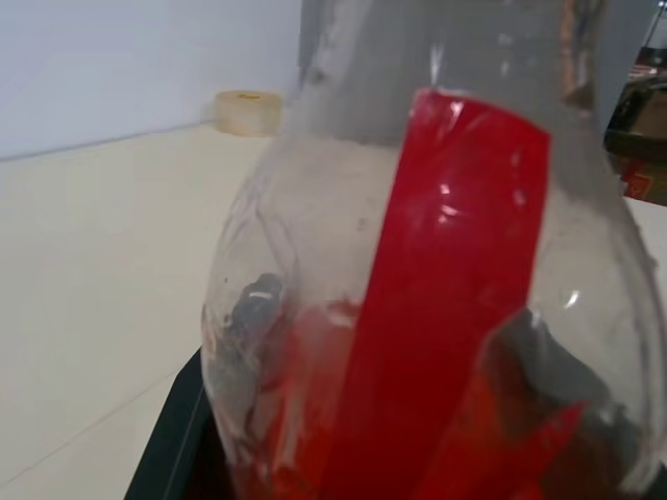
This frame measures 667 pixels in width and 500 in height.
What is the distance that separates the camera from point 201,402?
0.069 metres

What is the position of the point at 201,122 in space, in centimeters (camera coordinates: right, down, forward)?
(-20.7, -20.5, 64.9)

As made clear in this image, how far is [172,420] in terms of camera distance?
0.066m

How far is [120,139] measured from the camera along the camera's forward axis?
1.800 feet

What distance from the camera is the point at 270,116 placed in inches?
24.51

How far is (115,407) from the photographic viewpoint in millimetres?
197

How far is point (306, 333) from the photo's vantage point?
0.159 meters

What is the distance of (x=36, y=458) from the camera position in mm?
173

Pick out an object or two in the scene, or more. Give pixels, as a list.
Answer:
- drink (303,418)
- red label strip (448,261)

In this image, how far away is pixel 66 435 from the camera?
0.183 metres
